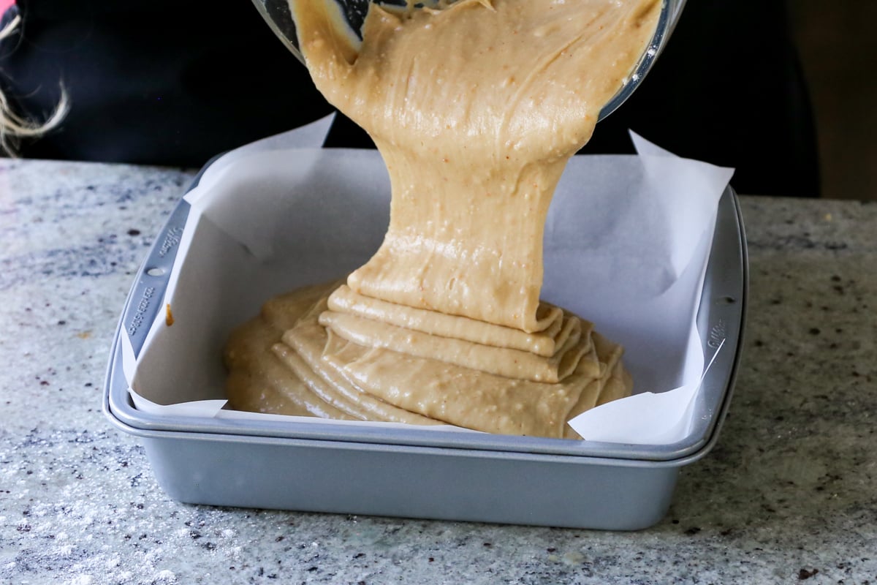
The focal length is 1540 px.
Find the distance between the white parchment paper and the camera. 788 millimetres
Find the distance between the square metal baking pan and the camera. 572 millimetres
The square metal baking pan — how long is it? 229 millimetres
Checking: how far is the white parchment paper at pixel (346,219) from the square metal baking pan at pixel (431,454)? 241 millimetres
